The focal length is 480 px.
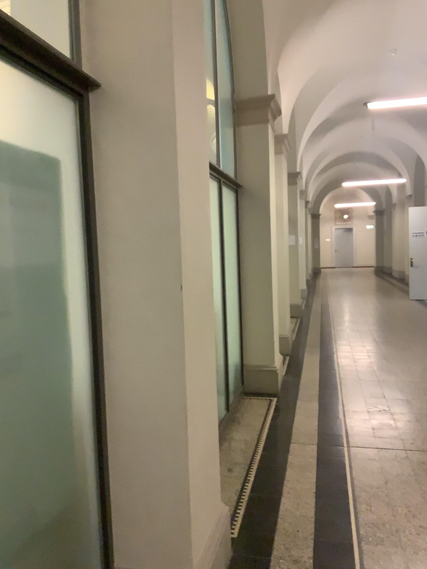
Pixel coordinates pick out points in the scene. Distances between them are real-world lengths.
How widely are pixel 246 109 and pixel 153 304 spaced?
3552mm

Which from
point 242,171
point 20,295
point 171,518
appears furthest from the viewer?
point 242,171

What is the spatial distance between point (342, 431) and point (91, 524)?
2574mm

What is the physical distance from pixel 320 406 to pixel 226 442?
1111 mm

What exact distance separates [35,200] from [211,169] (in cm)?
261

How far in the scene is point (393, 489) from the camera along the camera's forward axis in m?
2.97

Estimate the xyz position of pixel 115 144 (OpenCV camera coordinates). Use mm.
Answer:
(-364, -503, 1787)

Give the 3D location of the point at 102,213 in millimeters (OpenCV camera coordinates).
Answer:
(-418, -246, 1805)

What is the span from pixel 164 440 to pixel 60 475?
0.41m

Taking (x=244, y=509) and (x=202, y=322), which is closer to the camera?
(x=202, y=322)

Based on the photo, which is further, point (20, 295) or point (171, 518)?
point (171, 518)

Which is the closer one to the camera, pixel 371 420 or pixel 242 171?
pixel 371 420

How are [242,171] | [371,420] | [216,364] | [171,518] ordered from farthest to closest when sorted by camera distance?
[242,171] → [371,420] → [216,364] → [171,518]

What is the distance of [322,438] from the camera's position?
12.3 feet

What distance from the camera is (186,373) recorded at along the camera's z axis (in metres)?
1.81

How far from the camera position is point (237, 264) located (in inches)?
191

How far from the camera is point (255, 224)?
4.99 m

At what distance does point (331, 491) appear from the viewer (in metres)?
2.95

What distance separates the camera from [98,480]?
1881mm

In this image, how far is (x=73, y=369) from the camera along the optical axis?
1724mm

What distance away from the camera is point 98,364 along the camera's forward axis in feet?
6.16

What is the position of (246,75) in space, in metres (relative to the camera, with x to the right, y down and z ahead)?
(0.34, -2.02, 4.74)

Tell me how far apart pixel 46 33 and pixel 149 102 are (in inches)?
16.6
